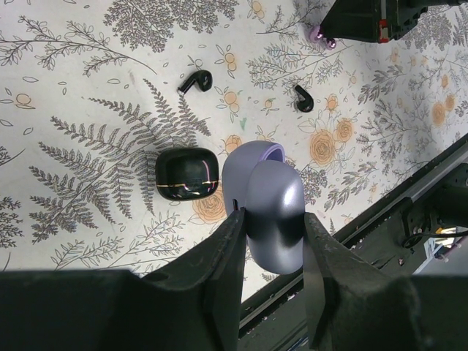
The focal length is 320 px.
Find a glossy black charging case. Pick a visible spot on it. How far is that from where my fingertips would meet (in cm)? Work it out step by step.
Where the fingertips would meet: pixel (273, 218), depth ~ 14.9 cm
Glossy black charging case: pixel (186, 166), depth ~ 25.7 cm
Forward = object depth - fingertip depth = 25.7 - 14.9 = 10.8 cm
Right of the fingertips ~ -7.2 cm
Down from the fingertips ~ -2.9 cm
Total distance = sqrt(forward**2 + right**2 + down**2) = sqrt(10.8**2 + (-7.2)**2 + (-2.9)**2) = 13.3 cm
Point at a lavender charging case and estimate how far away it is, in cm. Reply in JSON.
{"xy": [262, 183], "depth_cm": 13.6}
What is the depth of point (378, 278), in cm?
7.4
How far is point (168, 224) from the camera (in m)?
0.276
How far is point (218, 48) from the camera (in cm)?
28.7
